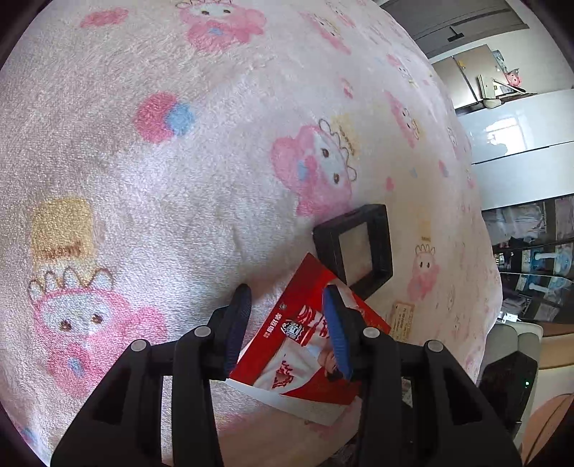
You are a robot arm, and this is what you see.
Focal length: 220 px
Say how far the surface at (430, 320) is from the surface at (349, 123). Answer: 0.295 metres.
Say how far the surface at (440, 315) is from the surface at (161, 153). Answer: 0.437 metres.
Say how far the surface at (149, 210) is from the surface at (259, 89). Answer: 0.102 metres.
depth check: the surface at (161, 153) vs the surface at (259, 89), which is farther Answer: The surface at (259, 89).
Is the surface at (149, 210) more than 0.068 metres from where the picture was taken? Answer: Yep.
What's the range from the camera to the surface at (430, 320)? Answer: 0.266 metres.
